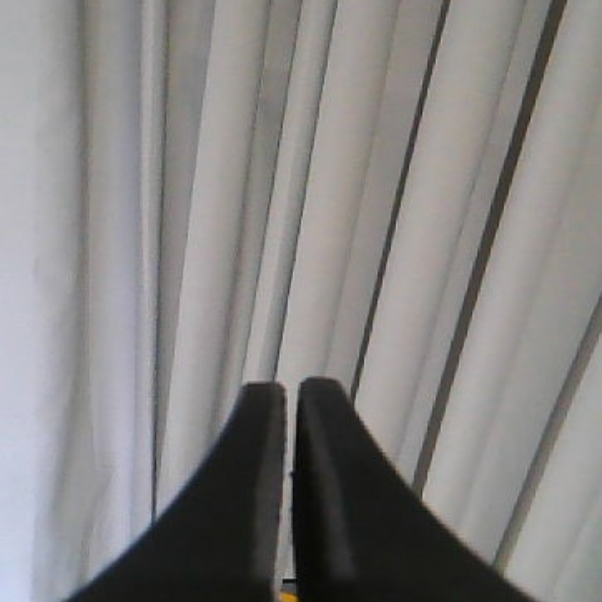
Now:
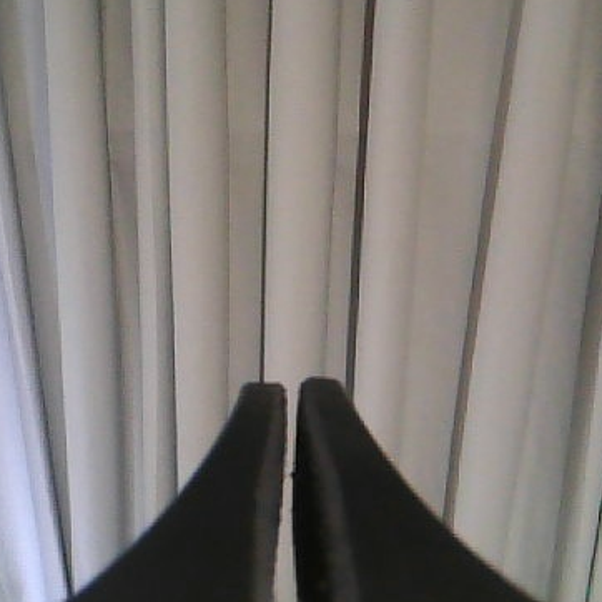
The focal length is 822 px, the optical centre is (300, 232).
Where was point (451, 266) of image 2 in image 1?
[583, 269]
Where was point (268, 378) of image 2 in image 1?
[373, 339]
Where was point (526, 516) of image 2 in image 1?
[601, 519]
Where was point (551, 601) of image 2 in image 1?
out of view
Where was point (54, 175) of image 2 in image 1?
[204, 108]
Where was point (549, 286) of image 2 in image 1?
out of view
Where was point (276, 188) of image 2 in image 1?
[420, 161]
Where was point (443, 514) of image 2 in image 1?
[517, 496]
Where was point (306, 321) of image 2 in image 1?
[422, 294]
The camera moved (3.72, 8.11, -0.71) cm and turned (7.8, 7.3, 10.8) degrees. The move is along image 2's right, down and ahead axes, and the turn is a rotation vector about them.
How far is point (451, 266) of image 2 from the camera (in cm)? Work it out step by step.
In image 1: (583, 269)
Lens distortion: small
With the camera's turn undone = (583, 269) rotated by (-7.8, -7.3, -10.8) degrees = (485, 336)
Parallax in y = 336 − 266 = 70 px
Pixels from centre = 336 − 232 = 104 px
Depth = (focal length × move down − pixels from centre × move ahead) ÷ parallax = (822 × 8.11 − 104 × (-0.71)) ÷ 70 = (6666.42 − (-73.84)) ÷ 70 = 6740.26 ÷ 70 = 96.3 cm
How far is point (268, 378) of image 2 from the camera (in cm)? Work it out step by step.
In image 1: (373, 339)
Lens distortion: small
With the camera's turn undone = (373, 339) rotated by (-7.8, -7.3, -10.8) degrees = (299, 448)
Parallax in y = 448 − 378 = 70 px
Pixels from centre = 448 − 232 = 216 px
Depth = (focal length × move down − pixels from centre × move ahead) ÷ parallax = (822 × 8.11 − 216 × (-0.71)) ÷ 70 = (6666.42 − (-153.36)) ÷ 70 = 6819.78 ÷ 70 = 97.4 cm
